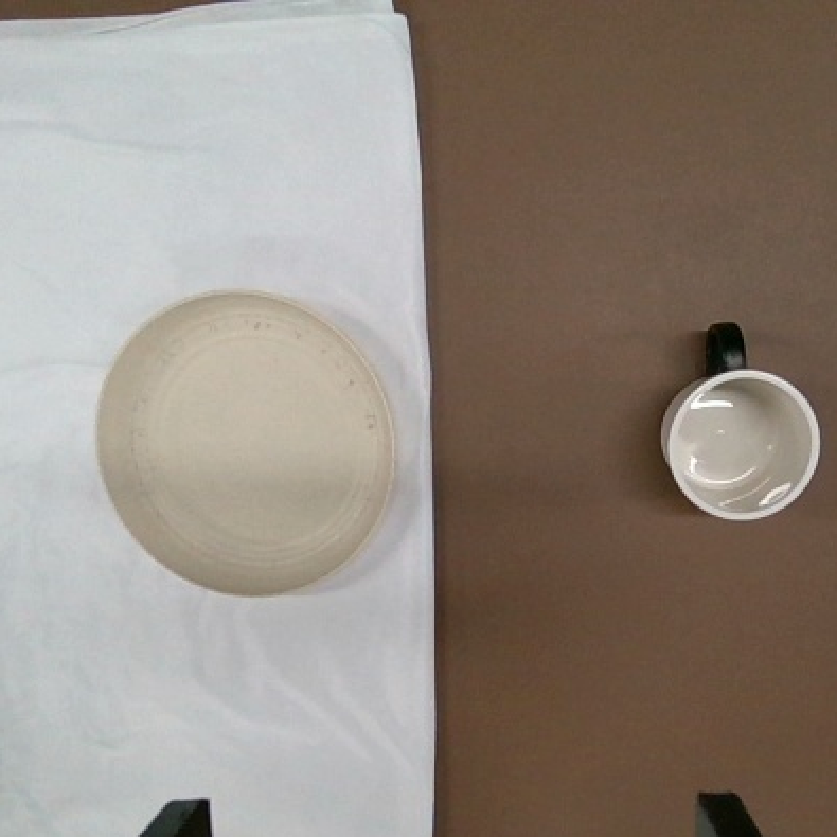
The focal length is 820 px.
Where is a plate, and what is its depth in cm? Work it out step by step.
Location: (246, 450)
Edges: (245, 293), (245, 594)
Size in the image = 594 − 293 = 301 px
Physical size ≈ 22.4 cm
Distance = focal length × physical size / size in the image = 820 × 22.4 / 301 = 61.0 cm
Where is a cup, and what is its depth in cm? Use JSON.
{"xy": [742, 429], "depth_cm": 59.5}
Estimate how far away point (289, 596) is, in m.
0.646
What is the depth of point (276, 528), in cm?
63.2
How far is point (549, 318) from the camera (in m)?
0.599
